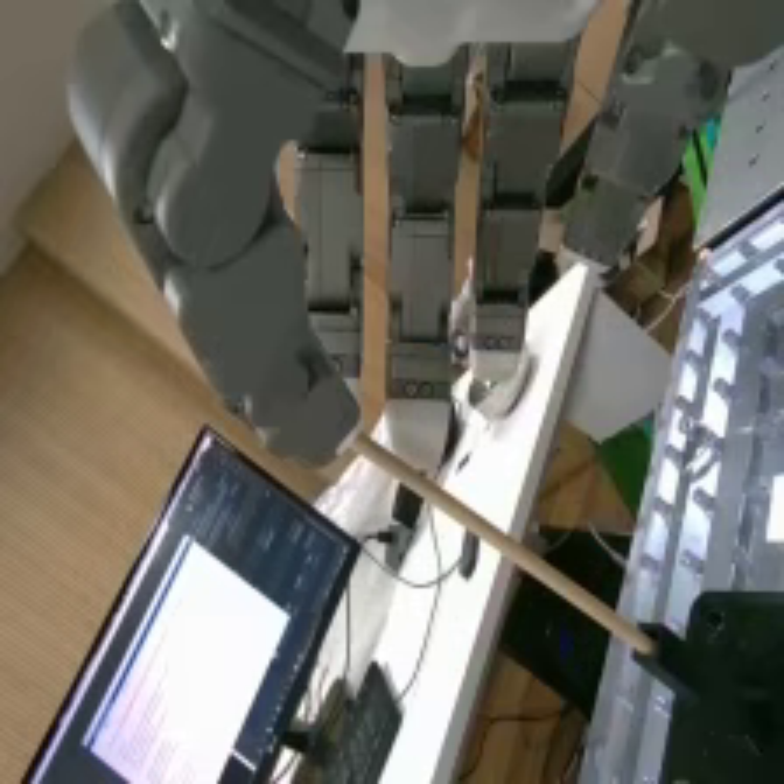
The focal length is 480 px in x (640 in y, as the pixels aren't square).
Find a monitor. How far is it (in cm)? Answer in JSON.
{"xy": [194, 614], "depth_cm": 78.8}
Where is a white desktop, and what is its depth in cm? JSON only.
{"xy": [533, 428], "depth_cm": 60.4}
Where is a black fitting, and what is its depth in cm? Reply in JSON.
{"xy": [701, 673], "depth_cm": 15.7}
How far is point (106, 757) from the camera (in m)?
0.739
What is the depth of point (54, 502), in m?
2.241
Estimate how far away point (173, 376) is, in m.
2.464
